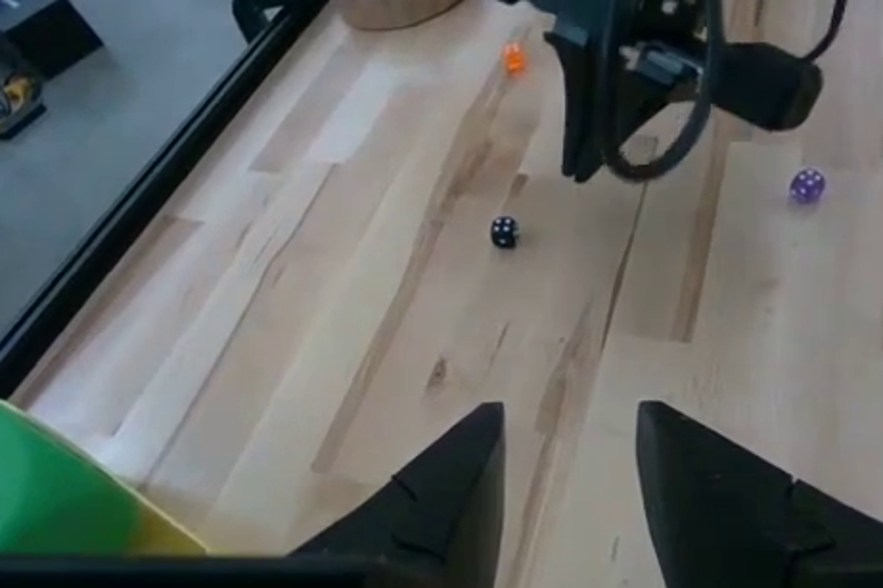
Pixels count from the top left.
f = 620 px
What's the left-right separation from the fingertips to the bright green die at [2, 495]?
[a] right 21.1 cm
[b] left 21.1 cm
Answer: [b] left 21.1 cm
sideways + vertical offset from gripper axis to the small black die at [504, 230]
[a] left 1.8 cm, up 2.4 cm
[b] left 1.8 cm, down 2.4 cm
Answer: [b] left 1.8 cm, down 2.4 cm
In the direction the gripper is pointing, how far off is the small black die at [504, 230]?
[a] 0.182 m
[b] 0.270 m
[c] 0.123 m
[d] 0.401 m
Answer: [b] 0.270 m
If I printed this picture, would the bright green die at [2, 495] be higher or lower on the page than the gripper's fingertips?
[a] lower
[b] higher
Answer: [a] lower
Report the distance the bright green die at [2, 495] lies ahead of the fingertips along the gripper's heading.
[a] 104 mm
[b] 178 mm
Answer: [a] 104 mm
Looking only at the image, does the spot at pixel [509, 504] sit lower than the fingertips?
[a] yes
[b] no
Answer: [a] yes
